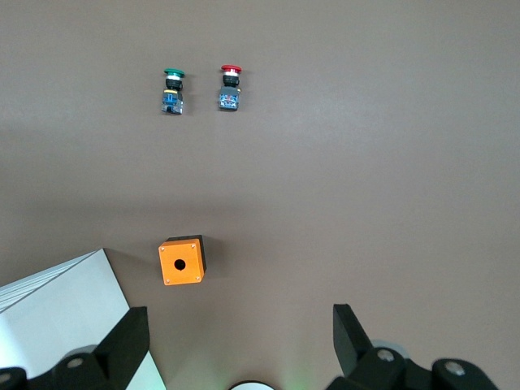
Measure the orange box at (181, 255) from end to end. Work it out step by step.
Physical size ≈ 8.9 cm
Edge pixels: (179, 237), (185, 283)
Size in pixels = √((185 − 179)² + (283 − 237)²) = 46 px
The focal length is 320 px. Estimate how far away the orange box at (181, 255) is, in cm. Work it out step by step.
Depth = focal length × physical size ÷ size in pixels = 320 × 8.9 ÷ 46 = 61.9 cm
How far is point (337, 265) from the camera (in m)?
0.659
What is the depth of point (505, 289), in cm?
66.4
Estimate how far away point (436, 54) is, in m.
0.597
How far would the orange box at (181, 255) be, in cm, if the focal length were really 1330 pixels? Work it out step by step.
Depth = focal length × physical size ÷ size in pixels = 1330 × 8.9 ÷ 46 = 257.3 cm
